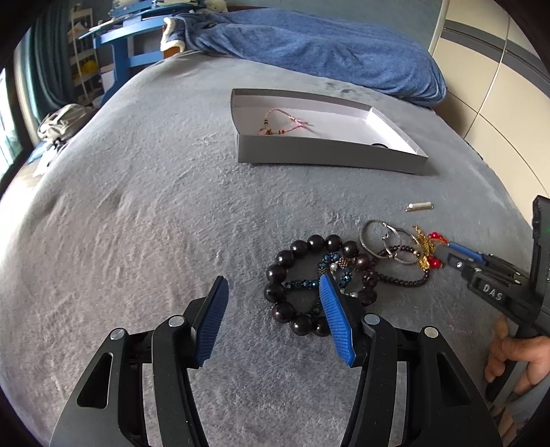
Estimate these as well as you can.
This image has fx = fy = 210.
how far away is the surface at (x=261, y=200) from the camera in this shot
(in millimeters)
198 mm
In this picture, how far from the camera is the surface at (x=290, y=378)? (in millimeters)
109 mm
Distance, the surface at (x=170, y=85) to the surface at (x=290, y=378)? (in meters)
0.579 m
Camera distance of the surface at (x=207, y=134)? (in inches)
10.2 in
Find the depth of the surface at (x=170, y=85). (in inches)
15.1 in
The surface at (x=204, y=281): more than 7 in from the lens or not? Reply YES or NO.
NO
